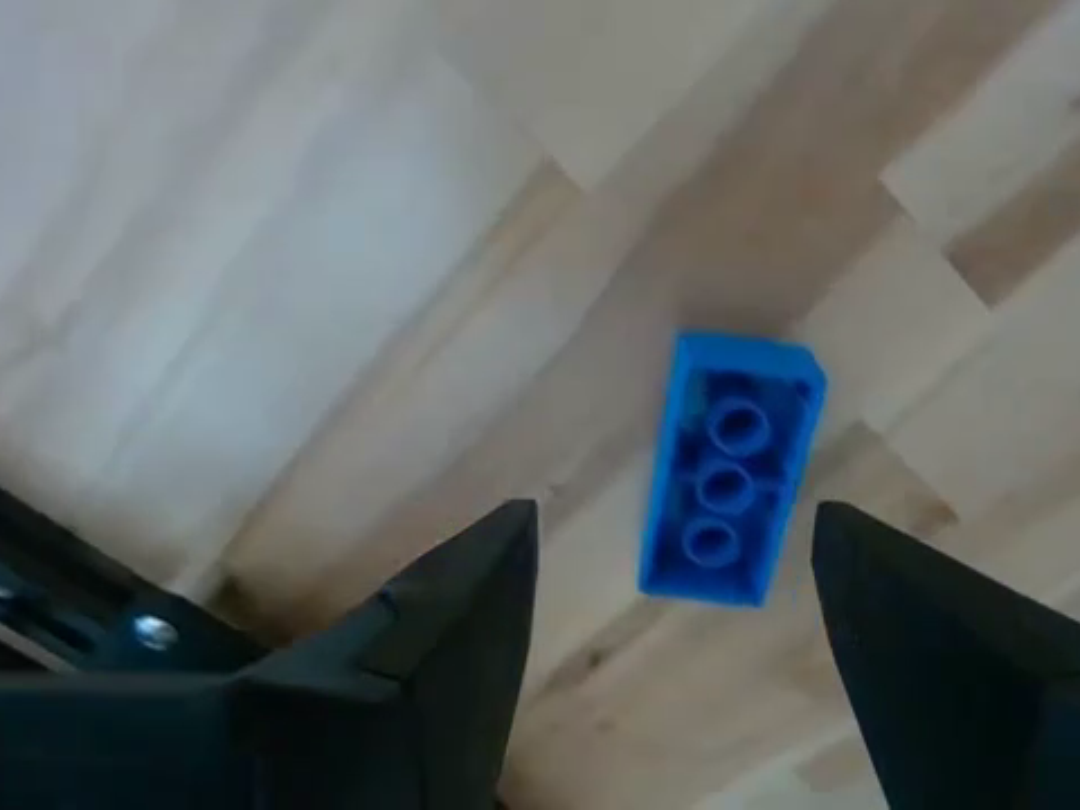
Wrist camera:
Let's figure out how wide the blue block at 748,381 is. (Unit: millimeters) 34 millimeters
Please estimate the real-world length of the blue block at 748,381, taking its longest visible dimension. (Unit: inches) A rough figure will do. 3 inches
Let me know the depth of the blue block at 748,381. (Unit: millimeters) 164 millimeters
